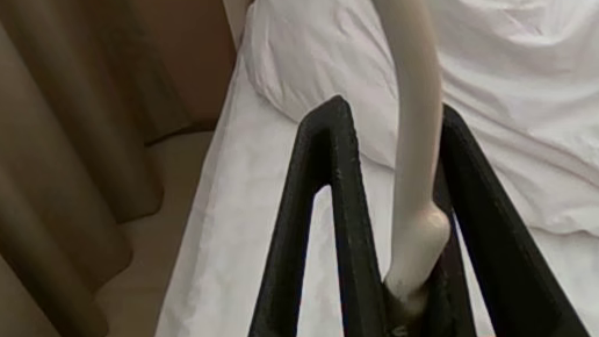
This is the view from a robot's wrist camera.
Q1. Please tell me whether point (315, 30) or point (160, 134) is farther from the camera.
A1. point (160, 134)

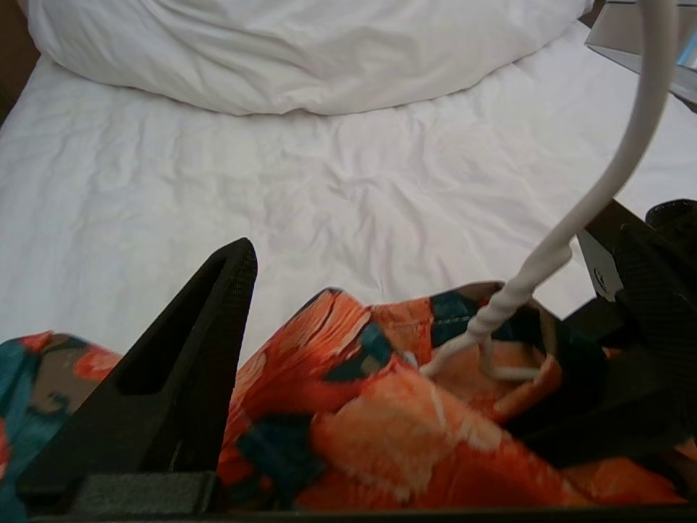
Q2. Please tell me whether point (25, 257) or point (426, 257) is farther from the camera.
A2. point (25, 257)

